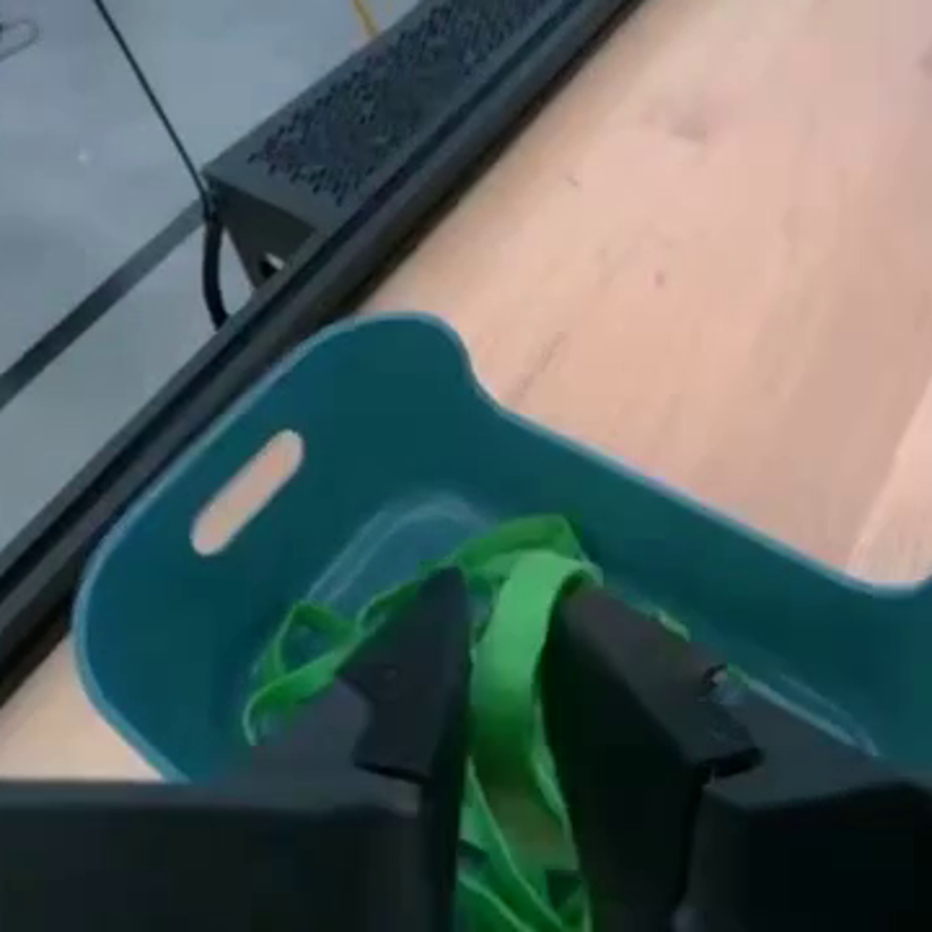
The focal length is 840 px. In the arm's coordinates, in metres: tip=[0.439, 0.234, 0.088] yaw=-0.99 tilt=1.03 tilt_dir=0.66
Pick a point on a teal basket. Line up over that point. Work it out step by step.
Teal basket: at (930, 669)
Going straight down, the gripper lands at: (530, 815)
Gap right in the picture ≈ 0.073 m
Gap up in the picture ≈ 0.011 m
Picture right, in the arm's axes = (cos(yaw), sin(yaw)) = (cos(-0.99), sin(-0.99)) = (0.549, -0.836)
Picture up, in the arm's axes = (-sin(yaw), cos(yaw)) = (0.836, 0.549)
Move = gap right · picture right + gap up · picture up = 0.073 · (0.549, -0.836) + 0.011 · (0.836, 0.549) = (0.049, -0.055) m
Target = tip + move = (0.439, 0.234) + (0.049, -0.055) = (0.488, 0.179) m
Length of the move = √(0.049² + (-0.055)²) = 0.074 m
Lined up before moving (within 0.02 m)? 0.074 ≥ 0.02, so no
